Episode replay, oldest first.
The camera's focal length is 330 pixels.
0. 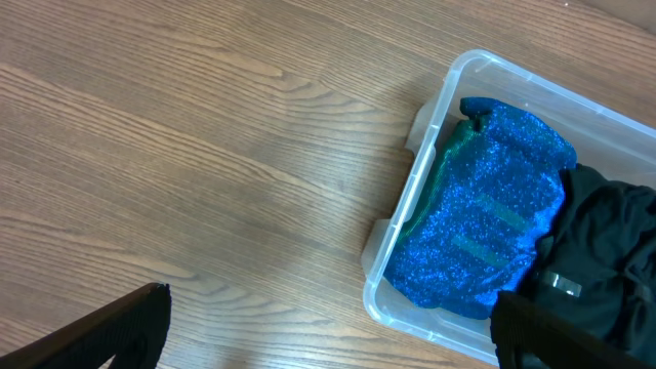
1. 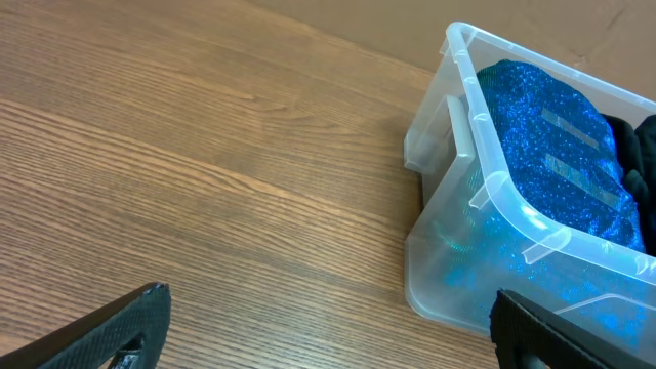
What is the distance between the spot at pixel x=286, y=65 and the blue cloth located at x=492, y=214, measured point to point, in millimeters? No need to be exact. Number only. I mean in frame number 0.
305
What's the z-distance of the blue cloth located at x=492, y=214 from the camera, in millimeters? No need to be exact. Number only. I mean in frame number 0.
327
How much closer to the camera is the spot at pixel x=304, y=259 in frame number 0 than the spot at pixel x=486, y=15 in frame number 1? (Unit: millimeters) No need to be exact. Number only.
80
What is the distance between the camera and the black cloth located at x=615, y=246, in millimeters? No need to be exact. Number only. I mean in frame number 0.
324
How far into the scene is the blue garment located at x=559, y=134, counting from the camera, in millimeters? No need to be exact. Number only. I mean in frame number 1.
254
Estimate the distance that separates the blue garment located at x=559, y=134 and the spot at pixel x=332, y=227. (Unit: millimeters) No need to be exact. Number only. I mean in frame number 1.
193
